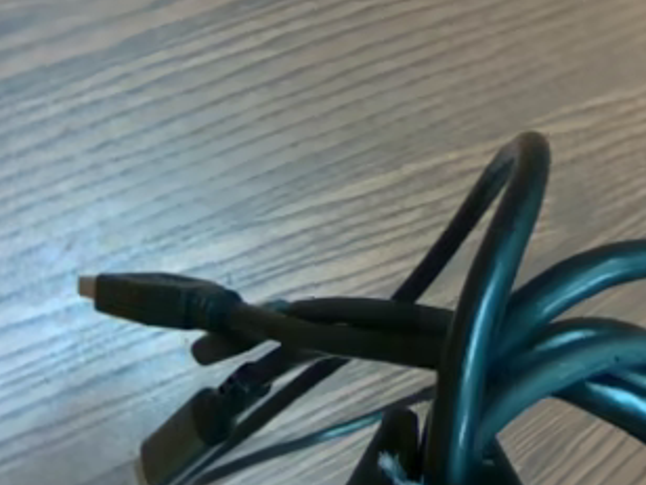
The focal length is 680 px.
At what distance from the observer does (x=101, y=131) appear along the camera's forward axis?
12.50 inches

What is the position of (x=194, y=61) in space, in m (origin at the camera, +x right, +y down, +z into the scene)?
(-0.060, -0.087, 0.339)

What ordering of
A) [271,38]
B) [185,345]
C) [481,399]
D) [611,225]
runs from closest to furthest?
[481,399]
[185,345]
[271,38]
[611,225]

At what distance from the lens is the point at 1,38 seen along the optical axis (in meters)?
0.32

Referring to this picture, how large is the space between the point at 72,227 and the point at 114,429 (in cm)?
8.3

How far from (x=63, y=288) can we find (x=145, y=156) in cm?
6.6

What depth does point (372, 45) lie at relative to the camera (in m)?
0.37

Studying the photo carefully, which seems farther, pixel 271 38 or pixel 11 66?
pixel 271 38

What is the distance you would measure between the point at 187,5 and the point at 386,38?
10.6 centimetres

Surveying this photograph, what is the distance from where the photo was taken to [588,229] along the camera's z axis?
38.9cm

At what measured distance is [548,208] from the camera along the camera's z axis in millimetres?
383

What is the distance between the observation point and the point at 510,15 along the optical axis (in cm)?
41.3

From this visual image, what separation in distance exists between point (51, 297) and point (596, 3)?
0.38 m

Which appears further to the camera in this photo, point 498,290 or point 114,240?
point 114,240

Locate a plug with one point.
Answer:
(122, 294)

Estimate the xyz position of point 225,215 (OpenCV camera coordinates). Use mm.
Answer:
(-43, -13, 325)

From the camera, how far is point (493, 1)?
0.41 metres

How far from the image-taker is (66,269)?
0.980ft
